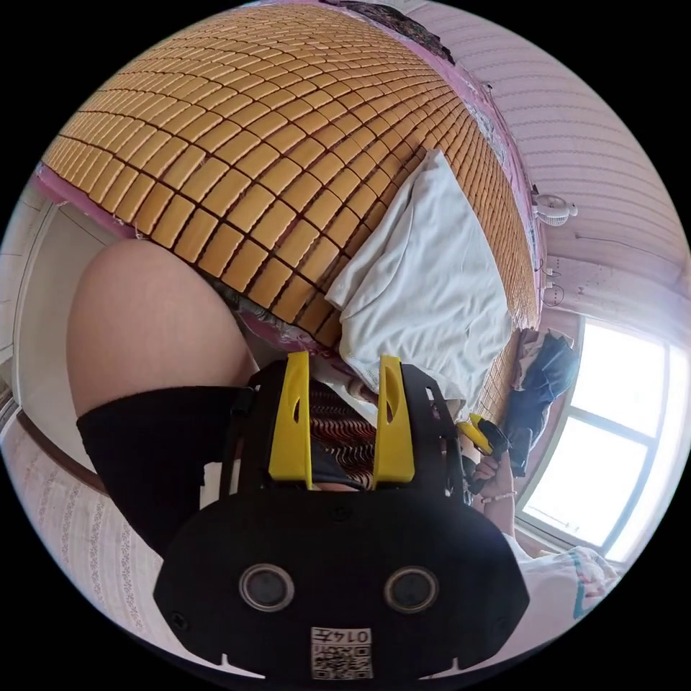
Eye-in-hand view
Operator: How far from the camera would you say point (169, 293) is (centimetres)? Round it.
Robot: 8
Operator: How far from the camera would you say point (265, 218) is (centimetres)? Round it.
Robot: 12
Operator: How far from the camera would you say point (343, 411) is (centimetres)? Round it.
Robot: 49
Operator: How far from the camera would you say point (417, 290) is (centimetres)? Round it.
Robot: 22
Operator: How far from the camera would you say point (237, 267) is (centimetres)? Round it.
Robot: 13
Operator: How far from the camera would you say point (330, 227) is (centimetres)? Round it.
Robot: 15
